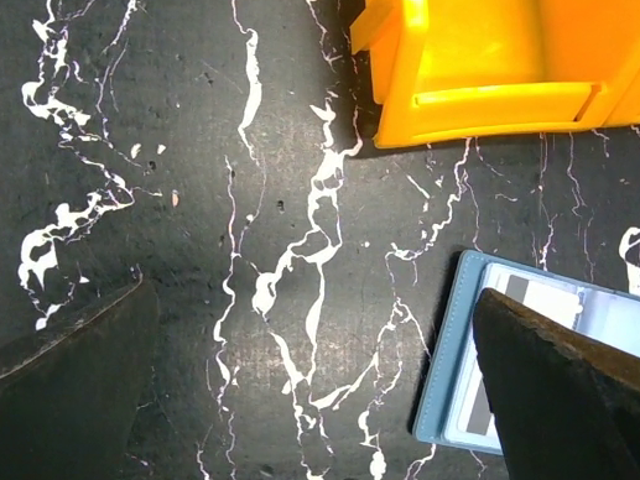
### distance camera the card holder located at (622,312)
I'd estimate 29.9 centimetres.

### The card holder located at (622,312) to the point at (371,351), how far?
roughly 14.5 centimetres

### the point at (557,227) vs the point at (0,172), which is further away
The point at (557,227) is the more distant one.

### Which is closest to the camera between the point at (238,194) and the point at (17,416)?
The closer one is the point at (17,416).

